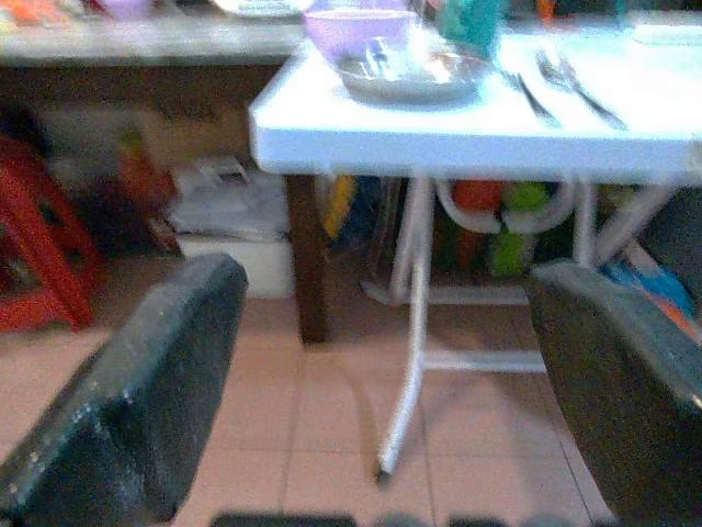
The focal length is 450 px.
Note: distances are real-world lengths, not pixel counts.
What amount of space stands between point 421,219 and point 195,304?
766mm

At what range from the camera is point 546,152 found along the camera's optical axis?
0.358 metres

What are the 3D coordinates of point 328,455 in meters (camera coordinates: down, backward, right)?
(0.388, -0.878, -0.046)

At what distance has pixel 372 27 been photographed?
1.651 ft

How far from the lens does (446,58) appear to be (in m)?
0.465

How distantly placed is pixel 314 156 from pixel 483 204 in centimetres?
65.4

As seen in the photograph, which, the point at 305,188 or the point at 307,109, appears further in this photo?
the point at 305,188

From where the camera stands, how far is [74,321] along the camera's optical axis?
1.163 m

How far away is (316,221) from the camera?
0.918 m

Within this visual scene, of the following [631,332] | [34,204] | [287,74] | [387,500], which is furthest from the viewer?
[34,204]

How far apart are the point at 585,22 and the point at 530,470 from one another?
86.5 cm

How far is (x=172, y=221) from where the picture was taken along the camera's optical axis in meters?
1.149

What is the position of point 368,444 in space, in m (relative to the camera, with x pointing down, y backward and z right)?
(0.373, -0.894, 0.032)

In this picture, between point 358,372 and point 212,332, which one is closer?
point 212,332

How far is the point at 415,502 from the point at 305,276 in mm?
491

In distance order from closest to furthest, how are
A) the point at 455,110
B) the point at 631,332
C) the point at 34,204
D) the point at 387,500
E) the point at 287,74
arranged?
the point at 631,332
the point at 455,110
the point at 287,74
the point at 387,500
the point at 34,204

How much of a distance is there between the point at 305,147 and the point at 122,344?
0.324 metres

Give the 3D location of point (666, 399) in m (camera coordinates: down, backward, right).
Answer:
(0.019, -0.060, 0.043)

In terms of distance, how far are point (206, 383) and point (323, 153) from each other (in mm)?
312

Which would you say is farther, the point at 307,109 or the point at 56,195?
the point at 56,195

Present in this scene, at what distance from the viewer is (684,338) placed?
6.7 cm

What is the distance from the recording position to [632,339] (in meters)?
0.068

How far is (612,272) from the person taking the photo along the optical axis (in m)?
1.145
